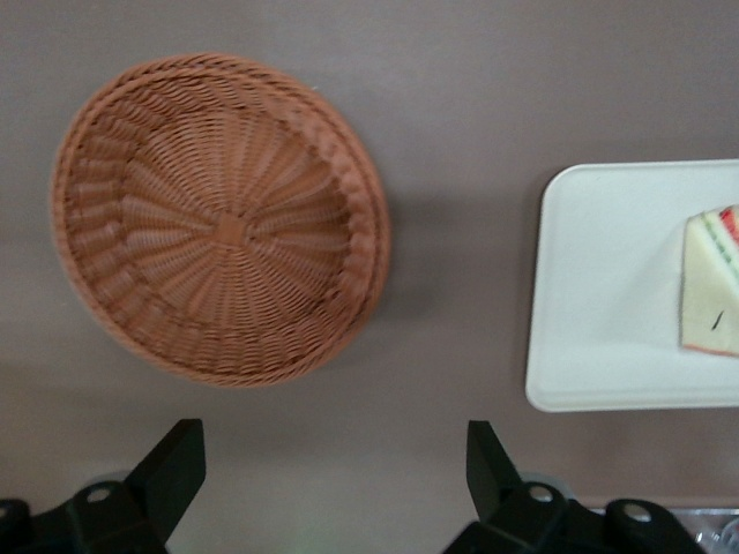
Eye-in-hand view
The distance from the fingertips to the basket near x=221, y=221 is 31.2 centimetres.
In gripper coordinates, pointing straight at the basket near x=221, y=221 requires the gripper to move up.
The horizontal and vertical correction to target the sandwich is 33.3 centimetres right and 0.9 centimetres up.
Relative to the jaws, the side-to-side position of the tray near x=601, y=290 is 24.8 centimetres right.
